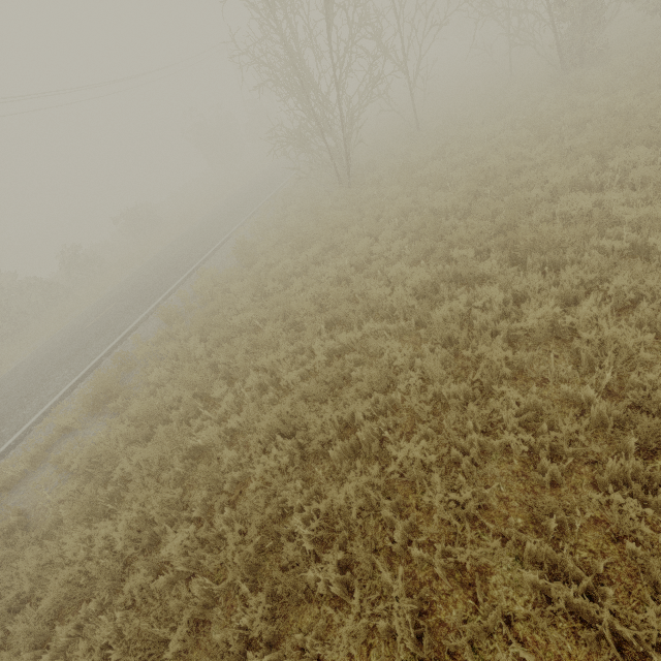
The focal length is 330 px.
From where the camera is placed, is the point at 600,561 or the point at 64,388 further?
the point at 64,388

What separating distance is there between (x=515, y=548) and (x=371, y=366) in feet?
10.8

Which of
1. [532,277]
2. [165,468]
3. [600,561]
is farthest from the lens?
[165,468]

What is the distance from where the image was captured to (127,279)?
60.8 feet

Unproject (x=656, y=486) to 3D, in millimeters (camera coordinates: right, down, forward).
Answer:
(3060, 1469, 3104)

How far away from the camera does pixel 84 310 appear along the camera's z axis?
57.2 ft

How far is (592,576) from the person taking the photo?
8.89 feet

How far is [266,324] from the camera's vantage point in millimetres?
7629

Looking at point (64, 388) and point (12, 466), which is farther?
point (64, 388)

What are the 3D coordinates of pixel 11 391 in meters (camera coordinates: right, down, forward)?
(-11.26, 2.17, 11.68)

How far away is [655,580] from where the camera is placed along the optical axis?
2625mm

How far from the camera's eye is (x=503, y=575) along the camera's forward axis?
3.12 metres

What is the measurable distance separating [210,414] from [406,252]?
5.68 m

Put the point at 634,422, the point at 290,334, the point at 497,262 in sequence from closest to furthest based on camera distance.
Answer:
1. the point at 634,422
2. the point at 497,262
3. the point at 290,334

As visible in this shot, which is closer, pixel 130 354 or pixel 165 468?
pixel 165 468

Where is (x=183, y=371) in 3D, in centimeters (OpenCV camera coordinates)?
(-340, 94, 764)

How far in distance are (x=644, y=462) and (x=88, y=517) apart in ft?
25.0

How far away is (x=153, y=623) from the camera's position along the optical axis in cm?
366

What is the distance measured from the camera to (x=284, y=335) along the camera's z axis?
7.28m

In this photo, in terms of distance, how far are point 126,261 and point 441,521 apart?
82.8 ft

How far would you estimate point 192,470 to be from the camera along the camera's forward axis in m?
5.83

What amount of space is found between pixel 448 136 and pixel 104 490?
16.4m
